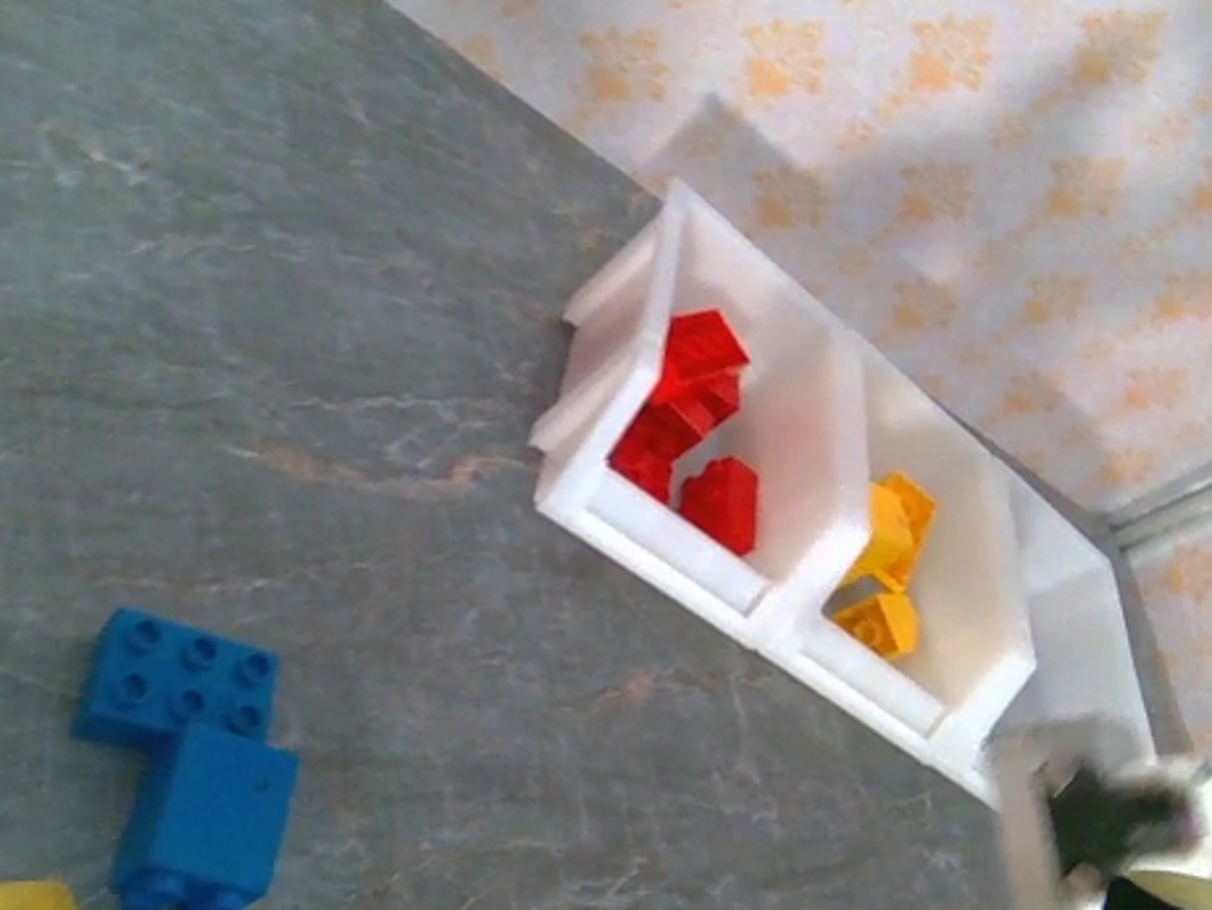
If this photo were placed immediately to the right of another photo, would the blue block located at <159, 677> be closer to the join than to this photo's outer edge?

yes

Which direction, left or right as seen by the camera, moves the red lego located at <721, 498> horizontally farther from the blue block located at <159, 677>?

right

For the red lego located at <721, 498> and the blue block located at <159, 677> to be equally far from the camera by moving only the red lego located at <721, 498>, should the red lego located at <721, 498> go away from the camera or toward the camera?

toward the camera

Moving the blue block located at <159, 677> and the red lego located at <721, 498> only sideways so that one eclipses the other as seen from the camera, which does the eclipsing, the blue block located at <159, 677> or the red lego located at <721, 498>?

the blue block

